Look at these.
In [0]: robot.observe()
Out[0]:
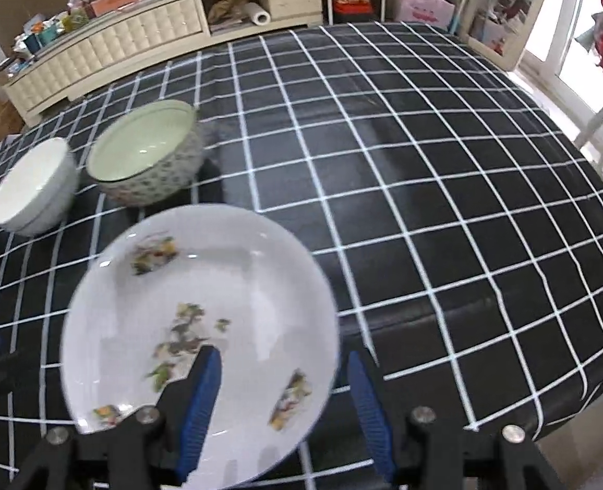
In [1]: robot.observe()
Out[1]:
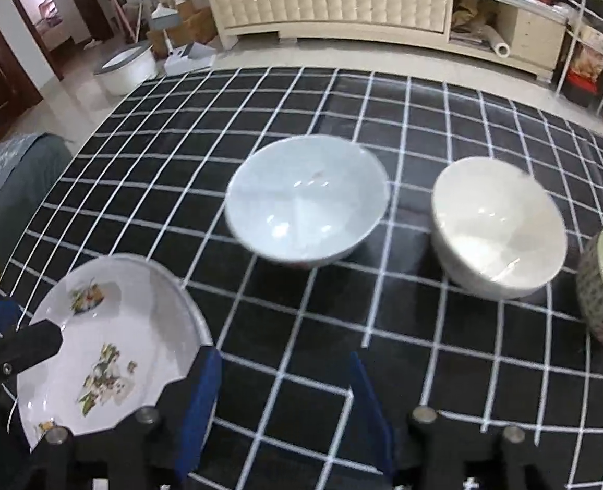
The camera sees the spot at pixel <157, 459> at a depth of 5.7 centimeters.
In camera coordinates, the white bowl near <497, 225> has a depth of 23.3 centimeters.
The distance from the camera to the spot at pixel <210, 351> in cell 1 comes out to 10.4 centimeters.
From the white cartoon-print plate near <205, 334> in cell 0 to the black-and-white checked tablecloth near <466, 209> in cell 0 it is 21.9 centimeters.
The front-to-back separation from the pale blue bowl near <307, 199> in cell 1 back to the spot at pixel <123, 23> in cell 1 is 114.3 centimeters.
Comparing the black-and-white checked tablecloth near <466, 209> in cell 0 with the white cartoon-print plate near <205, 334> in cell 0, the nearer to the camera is the white cartoon-print plate.
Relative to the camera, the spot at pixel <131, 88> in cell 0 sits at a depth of 40.0 centimeters.
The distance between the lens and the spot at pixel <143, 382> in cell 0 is 17.4 centimeters.
